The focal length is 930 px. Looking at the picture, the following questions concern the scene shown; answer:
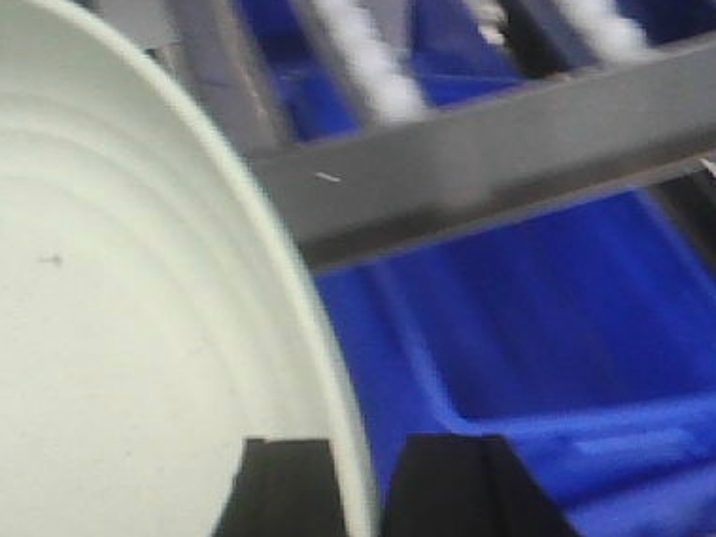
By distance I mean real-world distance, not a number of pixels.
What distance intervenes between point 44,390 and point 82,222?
0.097 ft

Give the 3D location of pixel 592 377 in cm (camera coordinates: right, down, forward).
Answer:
(24.2, 11.2, 96.4)

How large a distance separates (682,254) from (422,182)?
1.314 ft

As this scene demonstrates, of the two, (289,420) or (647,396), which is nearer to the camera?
(289,420)

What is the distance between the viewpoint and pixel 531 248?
38.80 inches

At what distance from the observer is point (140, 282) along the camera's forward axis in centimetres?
15.4

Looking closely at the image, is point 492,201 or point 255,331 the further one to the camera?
point 492,201

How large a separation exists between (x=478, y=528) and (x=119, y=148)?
0.282 feet

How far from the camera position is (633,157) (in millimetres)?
540

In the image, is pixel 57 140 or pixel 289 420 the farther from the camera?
pixel 57 140

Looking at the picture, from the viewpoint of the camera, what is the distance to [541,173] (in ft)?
1.729

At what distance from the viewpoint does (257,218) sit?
0.120 meters

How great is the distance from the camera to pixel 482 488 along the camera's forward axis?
0.330 feet

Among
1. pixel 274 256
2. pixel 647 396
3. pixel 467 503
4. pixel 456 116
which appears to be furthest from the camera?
pixel 647 396

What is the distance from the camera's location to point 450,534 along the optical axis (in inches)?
3.69

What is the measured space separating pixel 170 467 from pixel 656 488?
78.5 cm

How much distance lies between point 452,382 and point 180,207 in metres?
0.824

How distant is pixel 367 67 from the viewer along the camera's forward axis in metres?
0.533

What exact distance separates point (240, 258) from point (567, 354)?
86.0cm

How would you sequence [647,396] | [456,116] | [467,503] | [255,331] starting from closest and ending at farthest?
[467,503] → [255,331] → [456,116] → [647,396]

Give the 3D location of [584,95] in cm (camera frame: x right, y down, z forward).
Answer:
(12.2, -9.3, 50.1)

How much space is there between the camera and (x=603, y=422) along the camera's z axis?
2.388 feet

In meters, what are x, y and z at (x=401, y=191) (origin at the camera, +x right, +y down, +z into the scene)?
(0.024, -0.042, 0.510)
